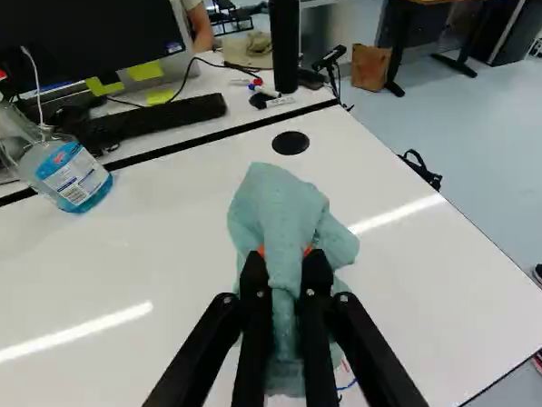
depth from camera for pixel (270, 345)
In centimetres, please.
Looks like 11.0 cm.
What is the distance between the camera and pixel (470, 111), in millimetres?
Somewhere near 1719 mm.
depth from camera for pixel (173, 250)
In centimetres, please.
It's 38.0 cm away.
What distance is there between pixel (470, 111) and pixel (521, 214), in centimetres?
Around 107.2 cm.
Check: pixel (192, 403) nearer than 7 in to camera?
Yes
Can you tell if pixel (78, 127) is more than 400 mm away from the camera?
Yes
